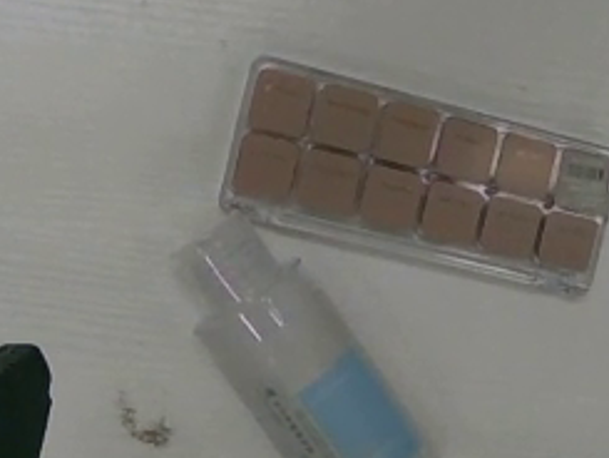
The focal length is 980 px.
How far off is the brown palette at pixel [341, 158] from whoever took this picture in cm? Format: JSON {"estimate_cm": 31.2}
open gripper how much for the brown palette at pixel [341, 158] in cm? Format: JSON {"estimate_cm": 5.1}
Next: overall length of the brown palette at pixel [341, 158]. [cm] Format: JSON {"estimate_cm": 12.7}
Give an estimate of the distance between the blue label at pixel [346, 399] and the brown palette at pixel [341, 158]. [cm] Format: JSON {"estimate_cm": 7.7}
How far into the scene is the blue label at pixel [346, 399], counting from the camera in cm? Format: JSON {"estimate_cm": 29.0}
